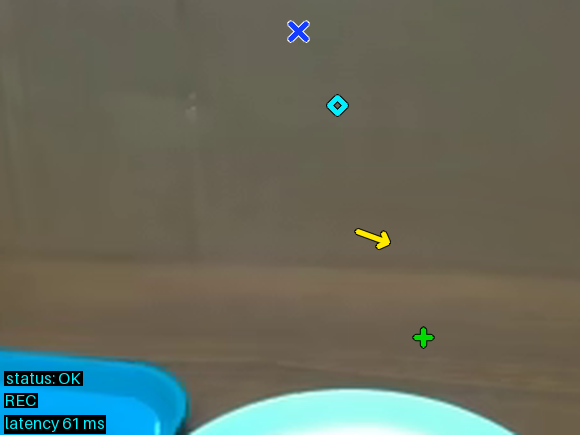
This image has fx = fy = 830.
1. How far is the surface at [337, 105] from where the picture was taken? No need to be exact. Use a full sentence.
The surface at [337, 105] appears at a camera distance of 24 inches.
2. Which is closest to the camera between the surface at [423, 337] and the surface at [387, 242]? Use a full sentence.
Of the surface at [423, 337] and the surface at [387, 242], the shallower in depth is the surface at [423, 337].
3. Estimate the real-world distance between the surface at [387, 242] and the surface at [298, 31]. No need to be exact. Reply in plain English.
Straight-line distance, the surface at [387, 242] to the surface at [298, 31]: 7 inches.
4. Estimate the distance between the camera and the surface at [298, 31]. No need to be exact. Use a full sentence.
In camera coordinates, the surface at [298, 31] has a depth of 23 inches.
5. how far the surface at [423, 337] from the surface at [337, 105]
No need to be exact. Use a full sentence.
The distance separating the surface at [423, 337] and the surface at [337, 105] is roughly 7 inches.
